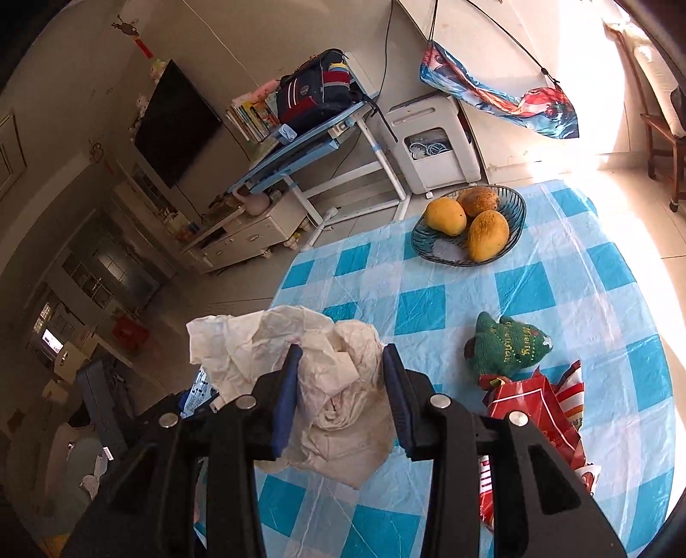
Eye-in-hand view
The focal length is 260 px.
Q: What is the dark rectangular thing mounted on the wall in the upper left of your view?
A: It is a flat-screen television.
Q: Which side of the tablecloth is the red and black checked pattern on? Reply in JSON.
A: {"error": "the tablecloth is not red and black", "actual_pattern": "blue and white checks"}
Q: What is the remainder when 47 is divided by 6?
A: The remainder is 5
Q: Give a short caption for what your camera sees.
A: Gripper holding crumpled cloth over a checked table
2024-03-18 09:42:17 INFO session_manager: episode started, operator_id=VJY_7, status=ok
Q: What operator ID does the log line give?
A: The operator ID in the log is VJY_7.
Q: Estimate the camera's range to the green toy seen at (506, 344).
A: ~0.164 metres
